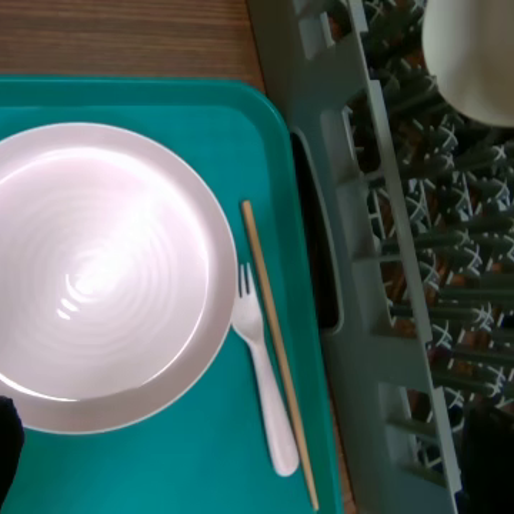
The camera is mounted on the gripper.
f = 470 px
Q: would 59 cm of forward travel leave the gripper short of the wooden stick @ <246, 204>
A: No.
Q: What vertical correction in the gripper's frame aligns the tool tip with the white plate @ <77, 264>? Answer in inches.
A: 2.3 down
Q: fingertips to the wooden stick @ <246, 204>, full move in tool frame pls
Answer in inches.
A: 0.1 right / 1.7 down / 9.9 forward
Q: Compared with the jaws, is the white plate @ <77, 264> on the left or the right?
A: left
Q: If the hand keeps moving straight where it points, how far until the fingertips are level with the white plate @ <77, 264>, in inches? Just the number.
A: 7.4
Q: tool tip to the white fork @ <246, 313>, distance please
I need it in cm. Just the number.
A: 23.5
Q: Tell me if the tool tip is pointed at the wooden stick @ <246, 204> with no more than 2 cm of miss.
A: No.
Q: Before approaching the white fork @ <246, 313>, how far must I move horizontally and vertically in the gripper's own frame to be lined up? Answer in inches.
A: 0.1 right / 4.3 down
